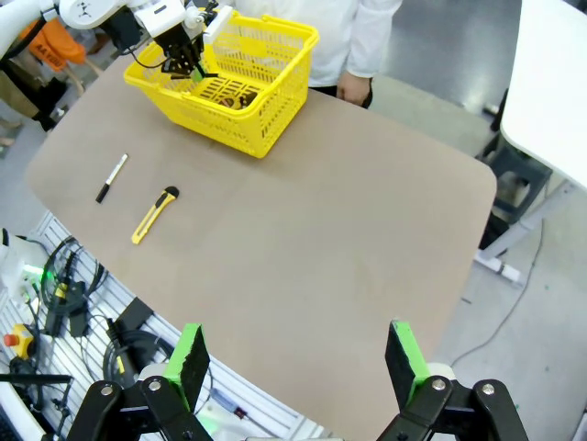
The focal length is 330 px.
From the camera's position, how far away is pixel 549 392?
1143mm

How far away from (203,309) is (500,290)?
55.78 inches

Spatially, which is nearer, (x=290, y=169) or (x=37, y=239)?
(x=290, y=169)

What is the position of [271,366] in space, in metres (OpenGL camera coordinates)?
(-0.037, -0.231, -0.527)

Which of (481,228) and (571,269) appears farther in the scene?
(571,269)

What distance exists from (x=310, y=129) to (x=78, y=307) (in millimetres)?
735

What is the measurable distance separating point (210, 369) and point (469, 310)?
121.9 centimetres

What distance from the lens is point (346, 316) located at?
543 millimetres

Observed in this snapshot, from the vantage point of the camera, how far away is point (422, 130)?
5.734 feet

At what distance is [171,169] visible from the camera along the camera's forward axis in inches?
27.62

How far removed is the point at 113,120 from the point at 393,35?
80.87 inches

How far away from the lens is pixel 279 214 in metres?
0.63

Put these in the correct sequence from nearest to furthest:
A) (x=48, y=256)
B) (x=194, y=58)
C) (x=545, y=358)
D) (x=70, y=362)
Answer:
(x=194, y=58), (x=70, y=362), (x=48, y=256), (x=545, y=358)

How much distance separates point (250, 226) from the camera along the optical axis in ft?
2.06

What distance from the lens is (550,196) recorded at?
801 millimetres

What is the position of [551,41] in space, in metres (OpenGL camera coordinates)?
(0.906, 0.653, -0.776)

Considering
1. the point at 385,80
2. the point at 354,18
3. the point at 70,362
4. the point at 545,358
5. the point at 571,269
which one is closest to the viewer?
the point at 354,18

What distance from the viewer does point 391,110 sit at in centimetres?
180.9

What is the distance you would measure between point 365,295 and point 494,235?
1.15 metres

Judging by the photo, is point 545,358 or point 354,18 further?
point 545,358

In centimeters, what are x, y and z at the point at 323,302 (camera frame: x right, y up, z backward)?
(5.0, -12.7, -55.7)

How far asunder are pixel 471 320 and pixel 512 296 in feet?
0.84

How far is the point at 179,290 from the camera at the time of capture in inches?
23.44
